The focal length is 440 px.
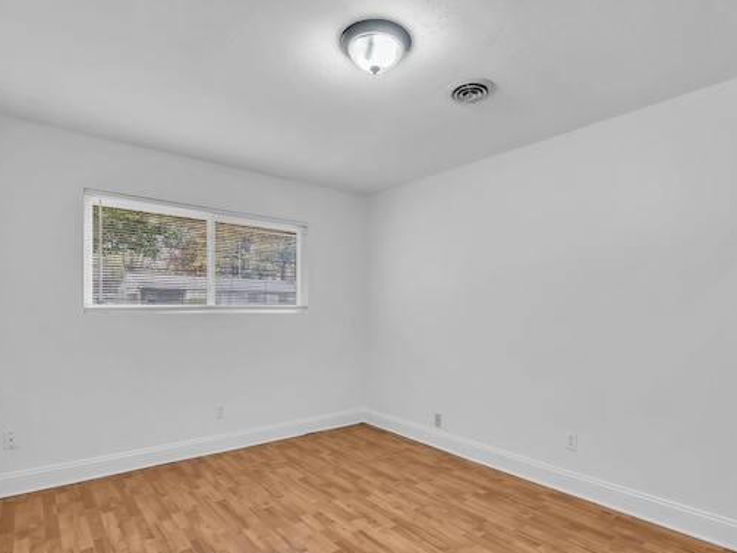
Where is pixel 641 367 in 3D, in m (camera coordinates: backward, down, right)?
(-2.65, 0.57, 1.72)

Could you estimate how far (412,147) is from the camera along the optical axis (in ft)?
11.5

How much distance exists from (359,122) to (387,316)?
2.23m

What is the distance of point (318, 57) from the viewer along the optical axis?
2.26 metres

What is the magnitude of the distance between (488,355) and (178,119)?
9.60ft

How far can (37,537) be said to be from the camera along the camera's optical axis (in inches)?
96.5

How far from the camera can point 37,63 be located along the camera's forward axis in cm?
242

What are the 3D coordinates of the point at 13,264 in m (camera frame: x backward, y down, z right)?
(-3.12, -0.08, -2.42)

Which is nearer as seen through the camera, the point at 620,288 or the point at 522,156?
the point at 620,288

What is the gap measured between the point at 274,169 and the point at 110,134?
130cm

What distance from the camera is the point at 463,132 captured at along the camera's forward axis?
318cm

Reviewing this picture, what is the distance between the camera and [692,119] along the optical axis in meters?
2.48

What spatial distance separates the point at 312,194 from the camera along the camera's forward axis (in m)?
4.65

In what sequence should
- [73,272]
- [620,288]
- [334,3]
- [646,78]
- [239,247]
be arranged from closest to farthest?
1. [334,3]
2. [646,78]
3. [620,288]
4. [73,272]
5. [239,247]

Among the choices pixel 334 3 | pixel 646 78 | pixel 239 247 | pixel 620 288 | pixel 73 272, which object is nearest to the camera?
pixel 334 3

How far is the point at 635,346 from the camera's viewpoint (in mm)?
2681

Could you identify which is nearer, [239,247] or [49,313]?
[49,313]

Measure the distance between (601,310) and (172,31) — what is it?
293 centimetres

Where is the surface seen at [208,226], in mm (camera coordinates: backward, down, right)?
(-4016, -444, -1429)

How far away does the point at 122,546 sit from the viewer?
2.34 m

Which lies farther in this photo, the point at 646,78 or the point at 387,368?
the point at 387,368

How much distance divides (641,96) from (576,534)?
2.58m

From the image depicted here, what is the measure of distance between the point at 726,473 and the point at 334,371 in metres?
3.37
